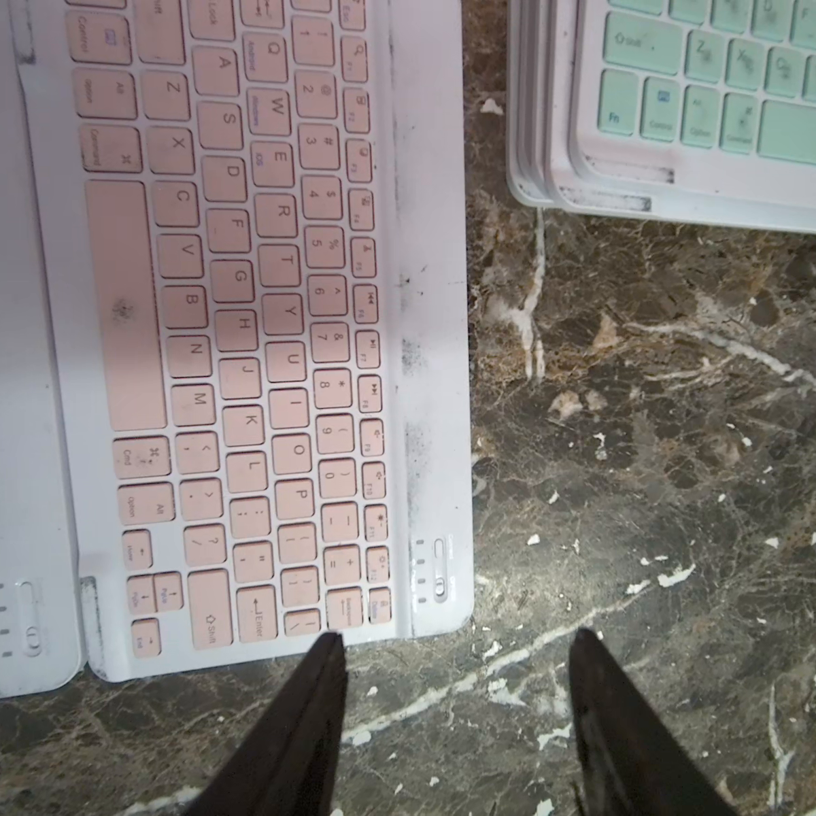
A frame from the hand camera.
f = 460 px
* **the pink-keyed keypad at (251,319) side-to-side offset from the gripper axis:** 7.9 cm to the left.
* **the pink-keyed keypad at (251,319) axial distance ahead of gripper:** 11.1 cm.
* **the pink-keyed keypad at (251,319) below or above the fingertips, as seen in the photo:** Above.
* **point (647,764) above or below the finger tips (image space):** Below.
